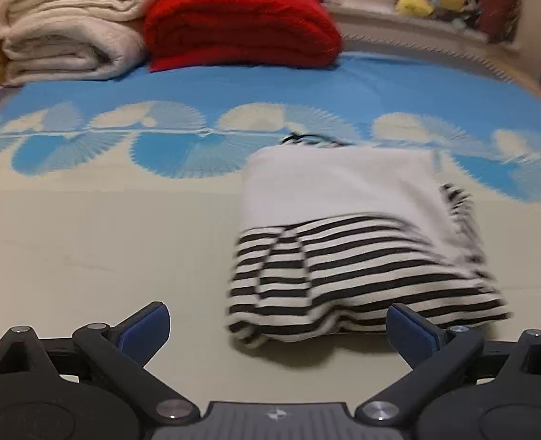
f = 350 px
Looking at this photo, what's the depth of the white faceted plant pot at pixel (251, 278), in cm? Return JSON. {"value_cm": null}
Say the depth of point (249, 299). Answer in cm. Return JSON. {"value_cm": 29.6}
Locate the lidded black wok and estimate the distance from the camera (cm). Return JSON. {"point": null, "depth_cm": null}
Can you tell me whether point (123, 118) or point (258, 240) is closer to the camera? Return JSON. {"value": "point (258, 240)"}
